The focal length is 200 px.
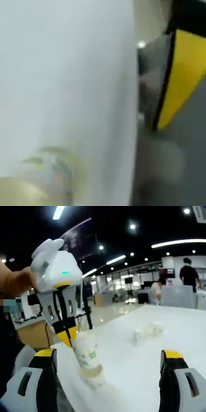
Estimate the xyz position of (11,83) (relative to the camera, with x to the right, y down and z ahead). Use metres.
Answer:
(-0.146, -0.035, 0.294)

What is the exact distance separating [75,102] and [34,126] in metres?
0.074

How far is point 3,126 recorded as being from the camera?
279mm

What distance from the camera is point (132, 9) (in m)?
0.360

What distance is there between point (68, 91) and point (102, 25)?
0.140m

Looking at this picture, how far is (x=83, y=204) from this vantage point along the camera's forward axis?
279 mm

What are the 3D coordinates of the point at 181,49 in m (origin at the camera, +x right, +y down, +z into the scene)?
(0.038, -0.026, 0.087)

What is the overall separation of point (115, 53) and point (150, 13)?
3.472 feet

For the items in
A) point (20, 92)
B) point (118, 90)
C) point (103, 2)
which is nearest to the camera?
point (20, 92)

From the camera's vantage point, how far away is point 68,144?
0.292 metres

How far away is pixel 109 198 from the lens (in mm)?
287

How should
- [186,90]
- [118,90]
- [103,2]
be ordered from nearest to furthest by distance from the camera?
[186,90] → [118,90] → [103,2]

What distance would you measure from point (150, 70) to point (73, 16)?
6.62 inches

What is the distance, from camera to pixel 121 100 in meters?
0.320

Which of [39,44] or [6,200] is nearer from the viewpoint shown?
[6,200]

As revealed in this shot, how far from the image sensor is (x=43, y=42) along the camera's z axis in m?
0.316

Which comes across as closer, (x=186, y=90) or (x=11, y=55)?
(x=186, y=90)

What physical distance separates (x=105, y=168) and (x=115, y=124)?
0.071 meters

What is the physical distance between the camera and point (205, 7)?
0.087m

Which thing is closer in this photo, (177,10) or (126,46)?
(177,10)

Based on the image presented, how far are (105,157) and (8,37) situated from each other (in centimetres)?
26.5

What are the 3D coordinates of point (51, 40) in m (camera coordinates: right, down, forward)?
(-0.084, -0.108, 0.319)

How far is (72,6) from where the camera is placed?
13.38 inches
